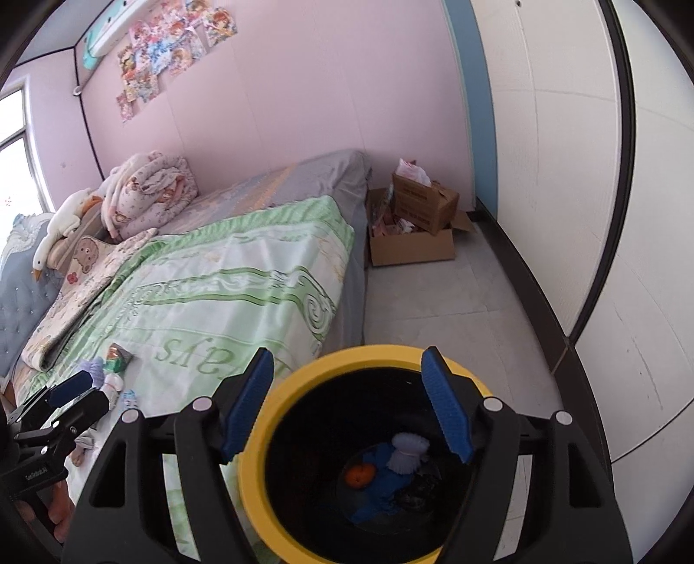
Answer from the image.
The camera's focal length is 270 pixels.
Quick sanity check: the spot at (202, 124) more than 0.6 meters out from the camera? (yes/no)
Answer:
yes
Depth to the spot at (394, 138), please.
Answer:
The depth of the spot at (394, 138) is 131.9 centimeters.
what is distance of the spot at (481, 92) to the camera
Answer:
The spot at (481, 92) lies at roughly 86.1 centimeters from the camera.
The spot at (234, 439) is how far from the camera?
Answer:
The range from the camera to the spot at (234, 439) is 6.7 centimeters.
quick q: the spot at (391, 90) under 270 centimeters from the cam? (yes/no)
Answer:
yes
